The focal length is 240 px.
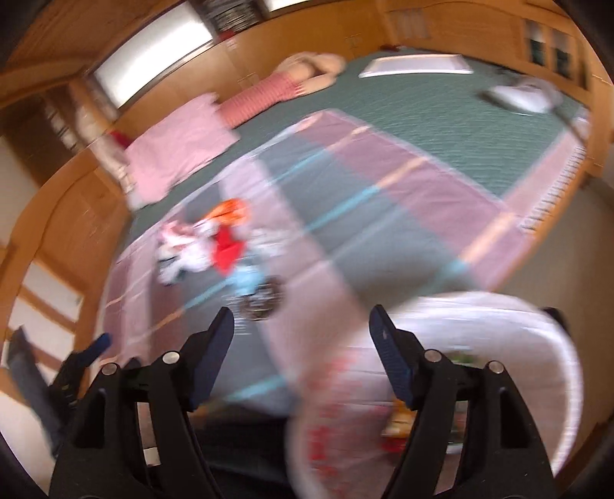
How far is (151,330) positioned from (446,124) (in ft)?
2.738

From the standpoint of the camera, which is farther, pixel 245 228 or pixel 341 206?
pixel 245 228

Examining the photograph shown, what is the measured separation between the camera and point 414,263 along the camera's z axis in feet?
0.968

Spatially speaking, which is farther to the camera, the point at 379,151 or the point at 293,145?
the point at 293,145

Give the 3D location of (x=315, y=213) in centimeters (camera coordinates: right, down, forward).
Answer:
(2.0, -6.2, 42.1)

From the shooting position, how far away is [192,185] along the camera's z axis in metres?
0.764

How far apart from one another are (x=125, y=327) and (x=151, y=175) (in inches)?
25.00

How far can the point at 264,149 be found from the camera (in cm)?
68.6

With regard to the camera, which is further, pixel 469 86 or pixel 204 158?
pixel 204 158

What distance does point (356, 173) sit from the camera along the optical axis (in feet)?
1.464

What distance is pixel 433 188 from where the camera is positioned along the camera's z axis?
352mm

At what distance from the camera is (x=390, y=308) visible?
0.903 feet

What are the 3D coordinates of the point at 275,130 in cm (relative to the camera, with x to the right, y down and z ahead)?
(-10.1, -41.4, 75.3)

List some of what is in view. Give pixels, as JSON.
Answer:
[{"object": "white-lined bin", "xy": [537, 345]}]

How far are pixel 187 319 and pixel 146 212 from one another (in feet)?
2.386

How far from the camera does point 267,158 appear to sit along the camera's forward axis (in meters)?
0.635

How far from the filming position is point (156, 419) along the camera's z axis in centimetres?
4.3

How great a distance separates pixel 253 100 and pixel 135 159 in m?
0.608
